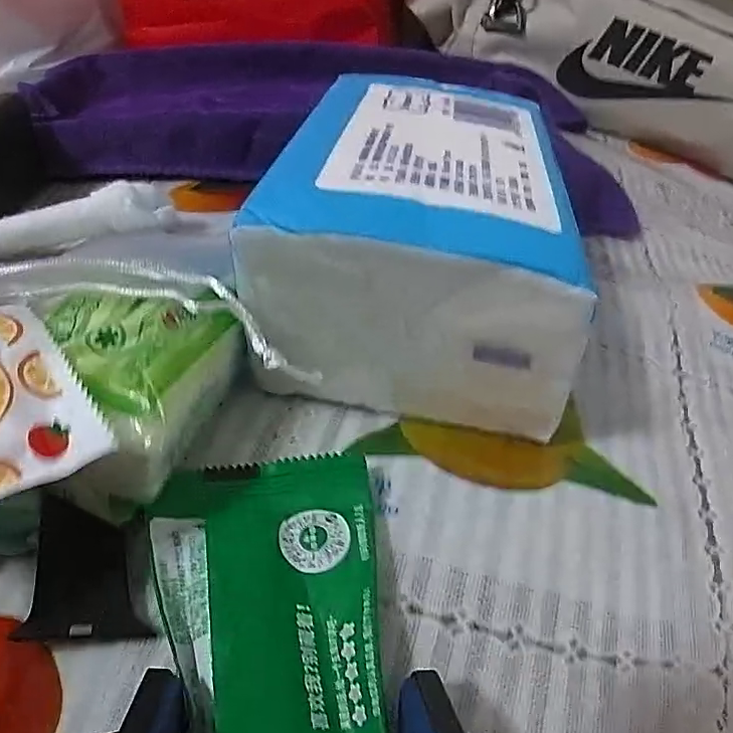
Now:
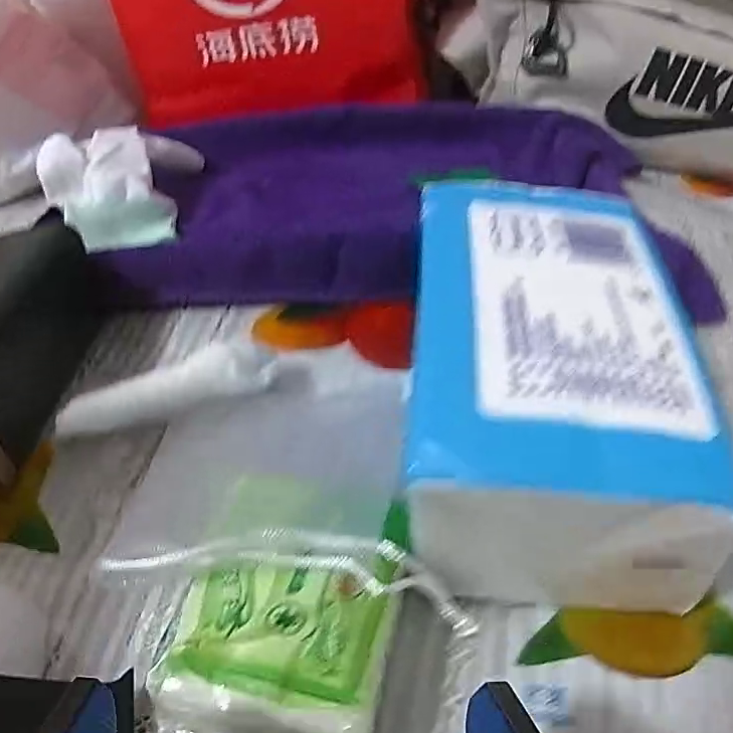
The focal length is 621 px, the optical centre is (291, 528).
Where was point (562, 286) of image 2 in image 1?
[436, 130]
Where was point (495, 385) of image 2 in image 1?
[338, 172]
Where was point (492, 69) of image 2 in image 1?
[455, 26]
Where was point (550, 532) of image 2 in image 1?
[375, 296]
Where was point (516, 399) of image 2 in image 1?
[355, 181]
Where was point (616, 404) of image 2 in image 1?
[458, 194]
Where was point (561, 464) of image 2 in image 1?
[385, 223]
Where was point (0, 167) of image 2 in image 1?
out of view
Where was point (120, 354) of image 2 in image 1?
hidden
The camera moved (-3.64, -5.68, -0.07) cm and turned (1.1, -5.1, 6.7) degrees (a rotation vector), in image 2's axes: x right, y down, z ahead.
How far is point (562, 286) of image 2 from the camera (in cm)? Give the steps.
Match in image 1: (436, 130)
Lens distortion: too large to triangulate
Depth ≈ 16.6 cm
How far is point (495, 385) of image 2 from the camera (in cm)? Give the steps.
Match in image 1: (338, 172)
Lens distortion: too large to triangulate
Depth ≈ 14.6 cm
